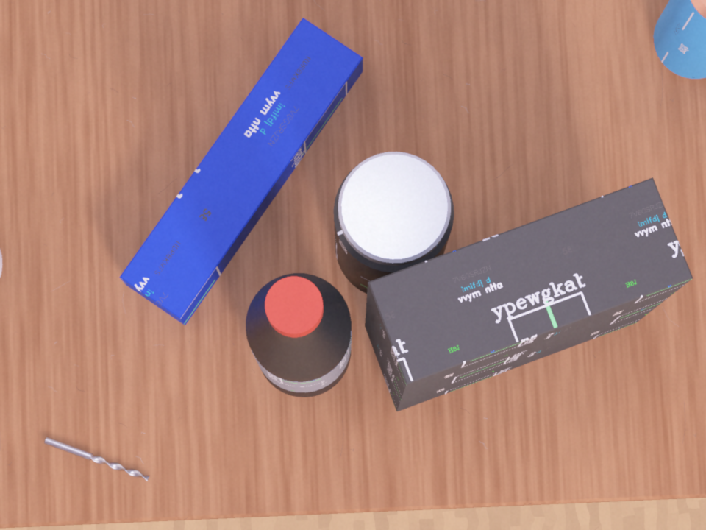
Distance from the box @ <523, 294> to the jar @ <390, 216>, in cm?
Approx. 10.6 centimetres.
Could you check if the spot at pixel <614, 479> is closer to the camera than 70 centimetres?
No.
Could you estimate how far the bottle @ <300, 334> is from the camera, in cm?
Approx. 101.0 centimetres.
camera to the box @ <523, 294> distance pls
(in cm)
Approx. 103.0 centimetres.
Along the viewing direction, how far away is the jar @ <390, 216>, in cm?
Approx. 109.8 centimetres.
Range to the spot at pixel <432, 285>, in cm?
Approx. 103.0 centimetres.
